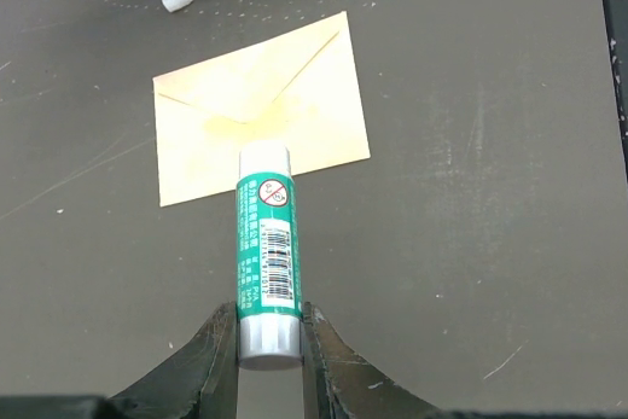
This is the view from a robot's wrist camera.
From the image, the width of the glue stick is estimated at 2 cm.
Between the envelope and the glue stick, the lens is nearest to the glue stick.
